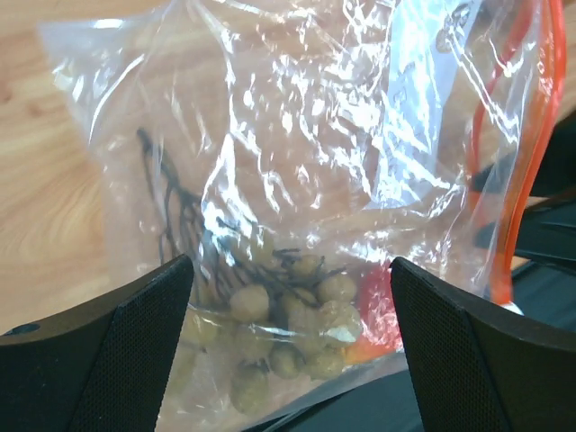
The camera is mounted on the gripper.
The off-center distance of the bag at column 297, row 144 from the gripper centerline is 0.1 in right.
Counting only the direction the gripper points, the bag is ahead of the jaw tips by 5.4 in.
